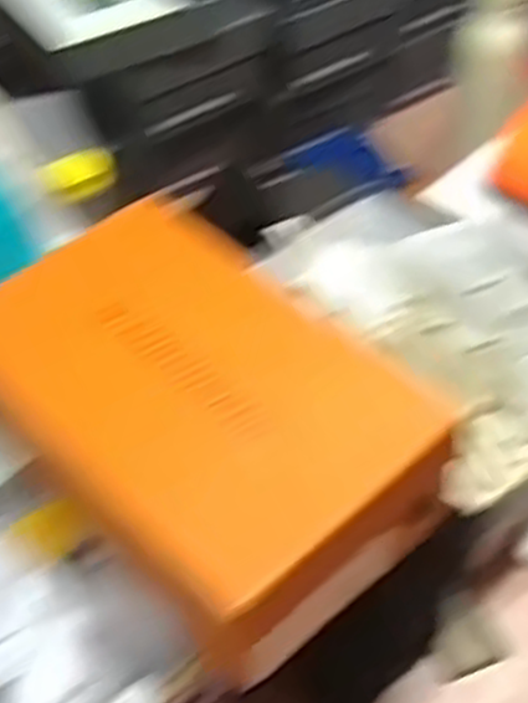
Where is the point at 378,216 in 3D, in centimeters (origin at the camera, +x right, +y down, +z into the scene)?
(10.5, -12.4, 87.1)

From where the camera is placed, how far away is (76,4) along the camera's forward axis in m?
0.94

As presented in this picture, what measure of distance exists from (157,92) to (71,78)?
0.335ft

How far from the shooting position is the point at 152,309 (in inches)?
22.69

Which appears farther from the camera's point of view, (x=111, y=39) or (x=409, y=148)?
(x=409, y=148)

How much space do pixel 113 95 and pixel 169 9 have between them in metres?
0.10

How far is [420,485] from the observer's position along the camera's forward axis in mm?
528

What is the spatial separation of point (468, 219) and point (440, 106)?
0.26 m

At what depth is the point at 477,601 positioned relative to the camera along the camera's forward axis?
68.7 centimetres

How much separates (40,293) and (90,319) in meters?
0.04

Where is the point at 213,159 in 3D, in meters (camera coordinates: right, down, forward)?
(-0.052, -0.199, 0.995)

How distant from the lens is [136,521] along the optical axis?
0.52 m

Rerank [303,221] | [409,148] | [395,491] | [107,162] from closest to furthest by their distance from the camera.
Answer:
[395,491]
[107,162]
[303,221]
[409,148]

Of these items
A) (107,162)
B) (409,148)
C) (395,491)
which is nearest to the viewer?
(395,491)

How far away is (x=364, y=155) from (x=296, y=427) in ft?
1.91

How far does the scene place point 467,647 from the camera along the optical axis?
67.0 centimetres

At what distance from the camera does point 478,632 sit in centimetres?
67.5

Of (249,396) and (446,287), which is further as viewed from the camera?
(446,287)

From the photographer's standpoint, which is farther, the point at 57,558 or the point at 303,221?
the point at 303,221

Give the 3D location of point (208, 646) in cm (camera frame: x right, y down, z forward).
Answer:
(-3.0, 15.9, 51.1)

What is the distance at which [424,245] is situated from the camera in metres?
0.86

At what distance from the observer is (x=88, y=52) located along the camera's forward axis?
0.88 metres

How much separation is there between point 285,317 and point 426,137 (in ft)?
1.82
